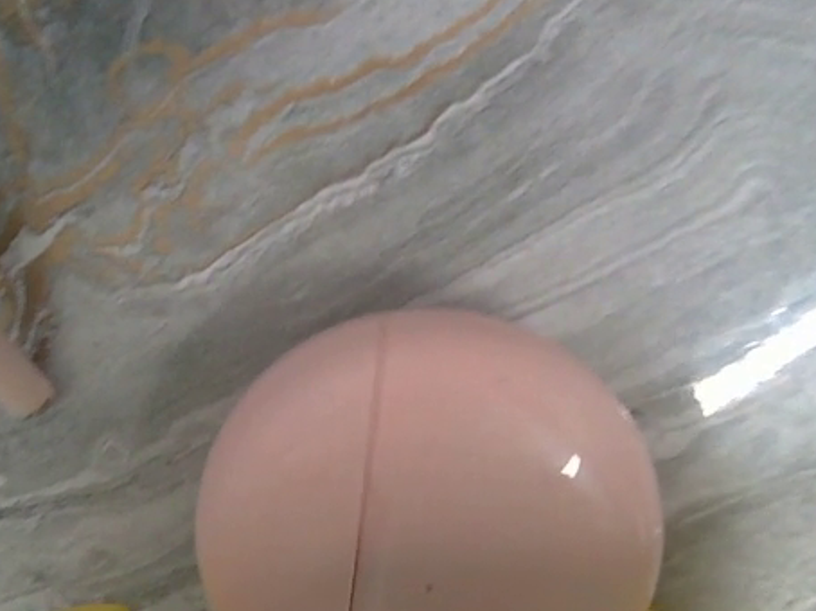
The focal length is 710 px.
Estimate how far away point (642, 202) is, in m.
0.076
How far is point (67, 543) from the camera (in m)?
0.096
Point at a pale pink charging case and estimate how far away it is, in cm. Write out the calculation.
Location: (430, 522)
Edges: (196, 525), (662, 525)
Span in pixels = 662 - 196 = 466 px
Actual span ≈ 4.8 cm
Distance from the camera = focal length · actual span / span in pixels = 710 · 4.8 / 466 = 7.3 cm
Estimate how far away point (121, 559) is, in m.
0.096
